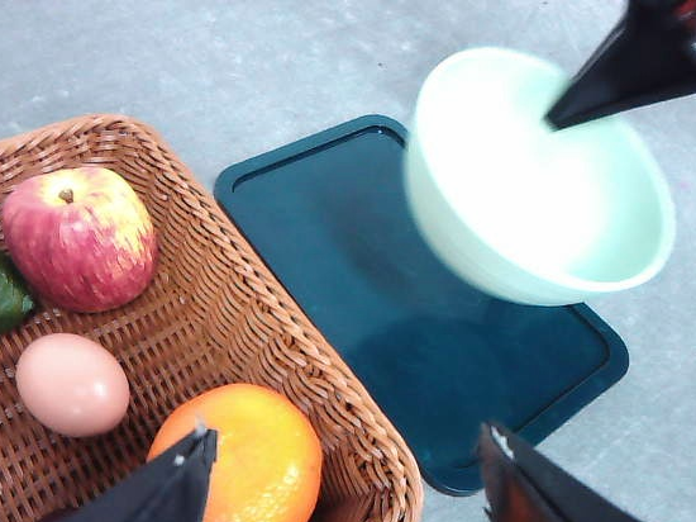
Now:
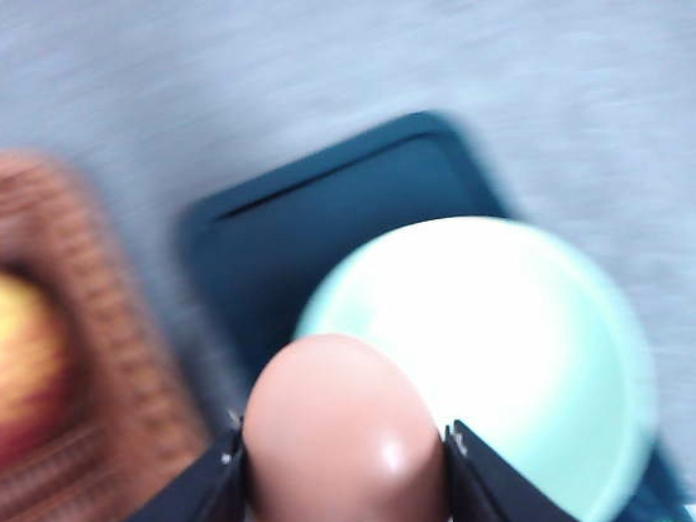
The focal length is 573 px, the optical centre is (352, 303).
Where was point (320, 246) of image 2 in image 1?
[313, 193]
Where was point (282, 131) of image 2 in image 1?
[276, 131]
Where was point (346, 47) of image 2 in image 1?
[311, 84]
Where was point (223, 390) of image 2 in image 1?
hidden
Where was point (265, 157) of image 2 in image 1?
[266, 146]
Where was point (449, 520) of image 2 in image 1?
on the gripper
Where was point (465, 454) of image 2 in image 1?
on the gripper
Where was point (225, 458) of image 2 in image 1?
on the gripper
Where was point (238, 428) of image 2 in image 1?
on the gripper
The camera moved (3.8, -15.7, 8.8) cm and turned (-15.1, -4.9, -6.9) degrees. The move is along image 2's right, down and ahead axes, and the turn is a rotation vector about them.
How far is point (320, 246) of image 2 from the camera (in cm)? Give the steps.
Match in image 1: (313, 193)
Lens distortion: small
With the camera's turn undone = (313, 193) rotated by (15.1, 4.9, 6.9) degrees = (385, 23)
Parallax in y = 23 - 246 = -223 px
Pixels from centre = 23 - 303 = -280 px
Depth = (focal length · move down - pixels from centre · move ahead) / parallax = (573 · (-15.7) - (-280) · 8.8) / (-223) = (-8996.1 - (-2464)) / (-223) = -6532.1 / (-223) = 29.3 cm
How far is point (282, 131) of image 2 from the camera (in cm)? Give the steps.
Match in image 1: (276, 131)
Lens distortion: small
With the camera's turn undone = (276, 131) rotated by (15.1, 4.9, 6.9) degrees = (353, -56)
Parallax in y = -56 - 131 = -187 px
Pixels from centre = -56 - 303 = -359 px
Depth = (focal length · move down - pixels from centre · move ahead) / parallax = (573 · (-15.7) - (-359) · 8.8) / (-187) = (-8996.1 - (-3159.2)) / (-187) = -5836.9 / (-187) = 31.2 cm
